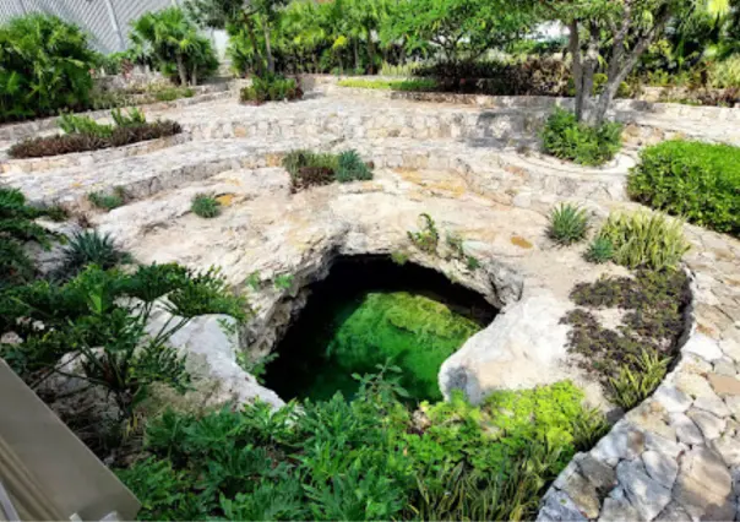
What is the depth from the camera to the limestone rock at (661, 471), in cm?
314.8
